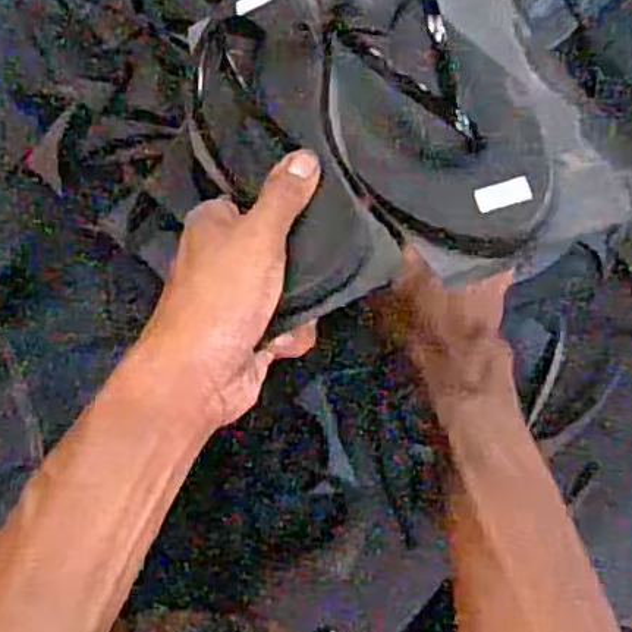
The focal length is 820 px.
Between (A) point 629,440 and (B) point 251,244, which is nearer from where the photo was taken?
(B) point 251,244

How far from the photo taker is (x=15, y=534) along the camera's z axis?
12.78 inches

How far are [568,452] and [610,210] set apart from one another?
169mm

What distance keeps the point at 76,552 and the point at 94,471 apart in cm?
3.0

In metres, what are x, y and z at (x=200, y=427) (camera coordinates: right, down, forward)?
(-0.050, 0.048, 0.359)

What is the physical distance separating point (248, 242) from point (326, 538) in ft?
0.495

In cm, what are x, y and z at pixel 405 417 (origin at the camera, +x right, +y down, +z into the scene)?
(4.5, 5.1, 42.3)

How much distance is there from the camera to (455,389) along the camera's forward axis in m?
0.426

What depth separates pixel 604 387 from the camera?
1.898 ft

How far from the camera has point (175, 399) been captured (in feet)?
1.132

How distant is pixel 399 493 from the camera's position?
1.359ft

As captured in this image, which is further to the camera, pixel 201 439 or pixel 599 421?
pixel 599 421

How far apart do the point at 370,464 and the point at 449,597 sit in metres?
0.070

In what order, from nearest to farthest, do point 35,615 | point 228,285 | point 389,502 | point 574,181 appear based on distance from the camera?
point 35,615 → point 228,285 → point 389,502 → point 574,181

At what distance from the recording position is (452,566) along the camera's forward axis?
0.399m

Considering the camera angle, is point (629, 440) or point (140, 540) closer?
point (140, 540)

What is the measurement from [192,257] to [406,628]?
19.7 centimetres

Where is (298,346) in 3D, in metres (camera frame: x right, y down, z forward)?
(-0.009, 0.015, 0.425)

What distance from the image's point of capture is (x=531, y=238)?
22.16 inches

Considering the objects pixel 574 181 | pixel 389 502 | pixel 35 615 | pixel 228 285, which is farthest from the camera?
pixel 574 181

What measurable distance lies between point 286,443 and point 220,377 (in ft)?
0.250

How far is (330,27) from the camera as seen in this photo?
0.464 meters

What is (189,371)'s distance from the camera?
34.8 cm
